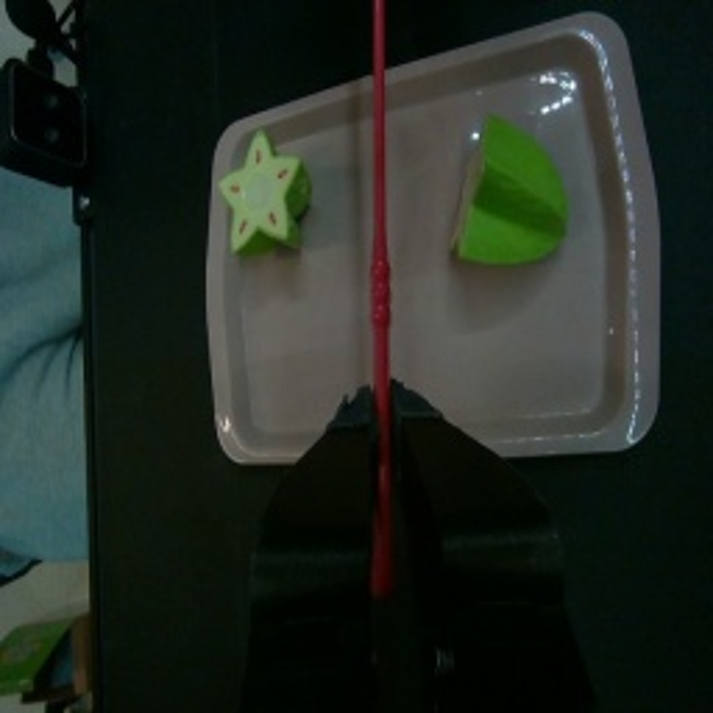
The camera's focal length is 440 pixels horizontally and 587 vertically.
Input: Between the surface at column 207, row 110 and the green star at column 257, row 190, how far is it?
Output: About 8.5 centimetres apart.
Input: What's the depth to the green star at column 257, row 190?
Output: Its depth is about 22.8 centimetres.
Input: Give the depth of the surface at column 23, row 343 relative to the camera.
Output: The camera is 44.5 centimetres from the surface at column 23, row 343.
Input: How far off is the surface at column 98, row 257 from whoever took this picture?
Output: The surface at column 98, row 257 sits about 29.4 centimetres away.
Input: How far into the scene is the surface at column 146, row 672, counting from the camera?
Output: Around 25.5 centimetres.
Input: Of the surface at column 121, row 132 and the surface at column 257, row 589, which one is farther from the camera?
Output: The more distant is the surface at column 121, row 132.
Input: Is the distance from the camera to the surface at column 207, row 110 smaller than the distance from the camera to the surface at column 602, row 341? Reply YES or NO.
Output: NO
